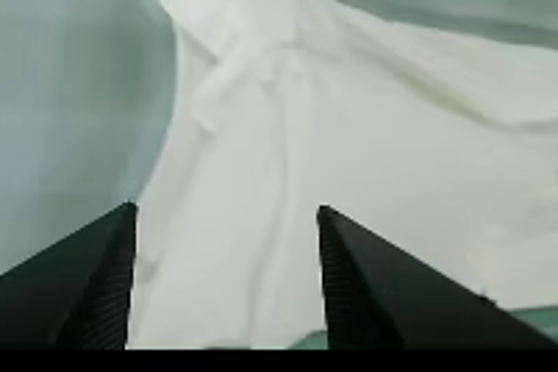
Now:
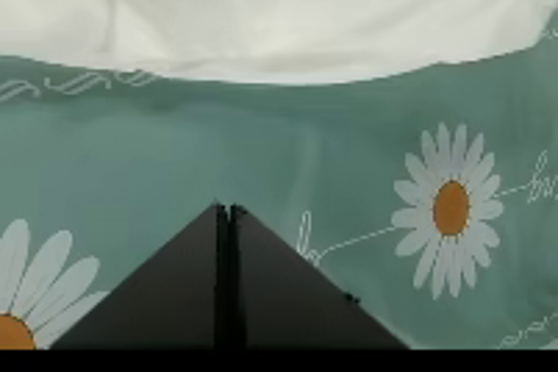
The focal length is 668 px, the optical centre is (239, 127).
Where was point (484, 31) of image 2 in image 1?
out of view
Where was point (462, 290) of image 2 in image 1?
out of view
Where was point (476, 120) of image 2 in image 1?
out of view
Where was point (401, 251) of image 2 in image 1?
out of view
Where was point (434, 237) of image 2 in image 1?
out of view
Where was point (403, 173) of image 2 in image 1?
out of view
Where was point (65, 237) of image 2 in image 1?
out of view
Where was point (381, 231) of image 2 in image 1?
out of view
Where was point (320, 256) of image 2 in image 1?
out of view
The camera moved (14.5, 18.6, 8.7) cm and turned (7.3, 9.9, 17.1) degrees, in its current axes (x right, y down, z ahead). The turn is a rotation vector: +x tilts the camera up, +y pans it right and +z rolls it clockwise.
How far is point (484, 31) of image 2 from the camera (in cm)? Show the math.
In image 1: out of view, so can't triangulate
Depth by eye: about 47.5 cm
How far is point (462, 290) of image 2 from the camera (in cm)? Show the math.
In image 1: out of view, so can't triangulate
Depth by eye: about 46.1 cm
